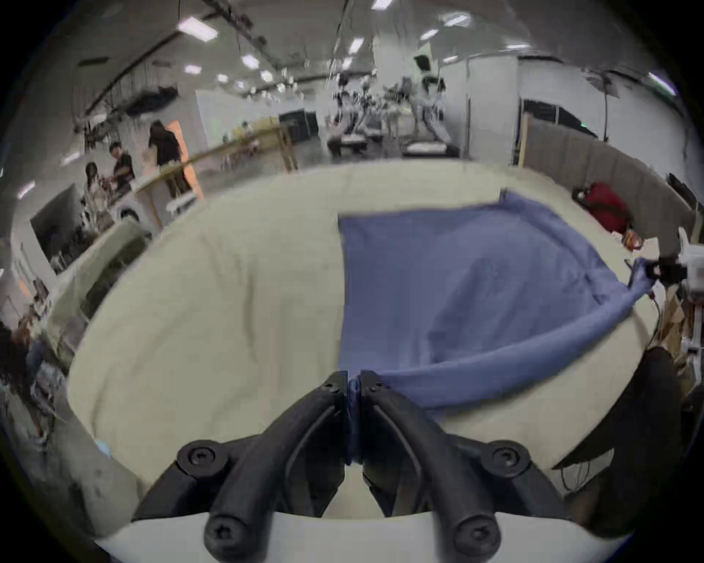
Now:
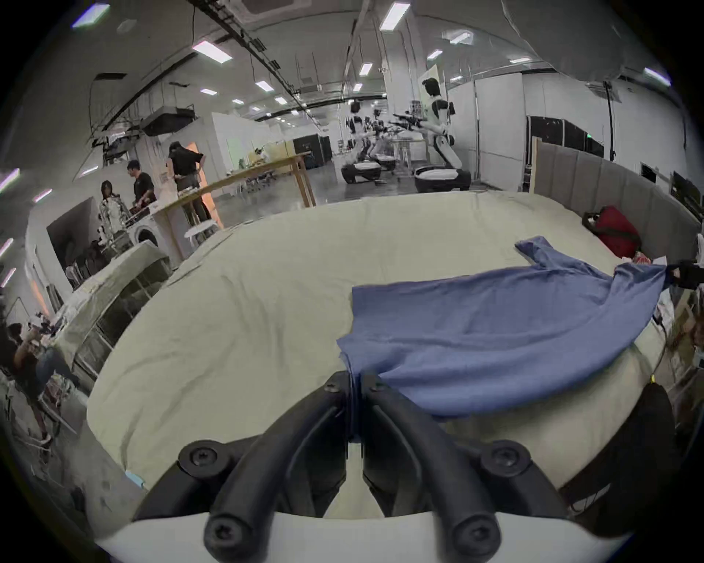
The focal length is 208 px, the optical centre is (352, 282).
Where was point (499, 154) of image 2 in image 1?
[489, 131]
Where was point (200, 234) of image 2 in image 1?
[182, 207]
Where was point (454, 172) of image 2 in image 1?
[443, 145]
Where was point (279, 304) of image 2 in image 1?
[257, 255]
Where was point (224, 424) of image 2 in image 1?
[192, 384]
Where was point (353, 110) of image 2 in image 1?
[341, 83]
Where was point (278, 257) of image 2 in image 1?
[258, 216]
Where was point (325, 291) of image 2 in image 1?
[306, 241]
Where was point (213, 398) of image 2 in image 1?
[183, 356]
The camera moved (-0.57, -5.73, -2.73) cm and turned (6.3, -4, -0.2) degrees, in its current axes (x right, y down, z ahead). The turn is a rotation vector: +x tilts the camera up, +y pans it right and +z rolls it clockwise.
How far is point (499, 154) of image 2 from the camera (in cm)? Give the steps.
Same point in image 1: (489, 131)
Lens distortion: too large to triangulate
Depth by eye ~ 208.2 cm
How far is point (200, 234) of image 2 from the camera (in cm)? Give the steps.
Same point in image 1: (182, 207)
Lens distortion: too large to triangulate
Depth by eye ~ 129.1 cm
